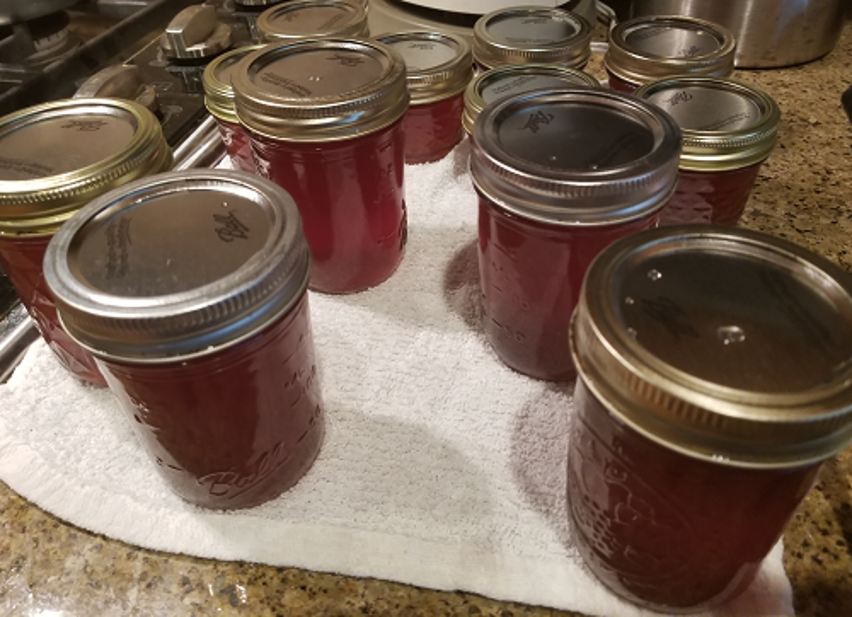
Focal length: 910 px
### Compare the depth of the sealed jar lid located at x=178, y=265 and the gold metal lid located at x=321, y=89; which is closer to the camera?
the sealed jar lid

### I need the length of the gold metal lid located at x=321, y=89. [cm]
6.7 centimetres

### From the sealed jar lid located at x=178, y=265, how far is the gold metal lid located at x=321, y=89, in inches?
4.7 inches

